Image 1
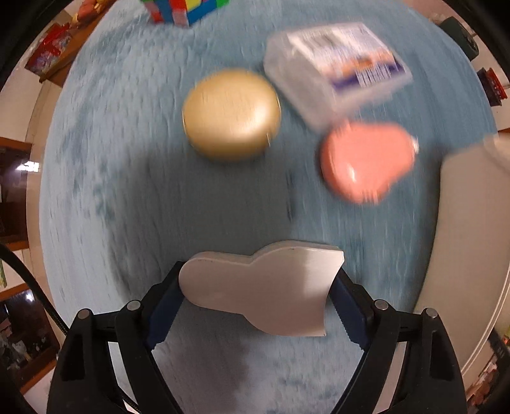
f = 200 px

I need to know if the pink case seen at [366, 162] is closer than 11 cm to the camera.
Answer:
Yep.
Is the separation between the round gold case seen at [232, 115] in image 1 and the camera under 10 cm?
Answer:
Yep.
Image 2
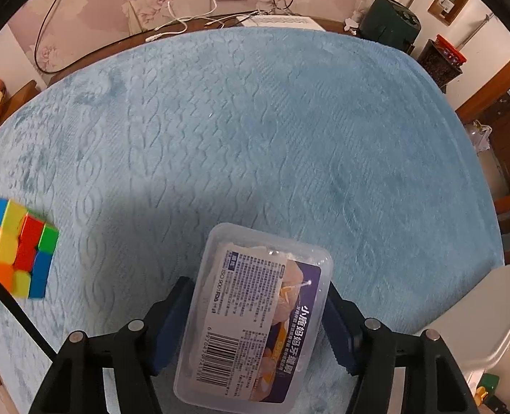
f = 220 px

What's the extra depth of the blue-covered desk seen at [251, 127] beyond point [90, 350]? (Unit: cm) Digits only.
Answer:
9.0
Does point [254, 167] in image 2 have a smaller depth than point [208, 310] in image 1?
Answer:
Nope.
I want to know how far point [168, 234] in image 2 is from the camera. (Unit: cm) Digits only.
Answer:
11.9
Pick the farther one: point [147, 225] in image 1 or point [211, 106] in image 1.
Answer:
point [147, 225] in image 1
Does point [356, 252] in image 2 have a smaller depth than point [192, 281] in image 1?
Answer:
Nope.
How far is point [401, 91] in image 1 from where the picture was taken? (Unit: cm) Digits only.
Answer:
9.3
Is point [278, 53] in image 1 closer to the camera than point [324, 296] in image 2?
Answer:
Yep.
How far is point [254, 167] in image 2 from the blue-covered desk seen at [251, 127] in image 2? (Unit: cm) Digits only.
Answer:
3.1
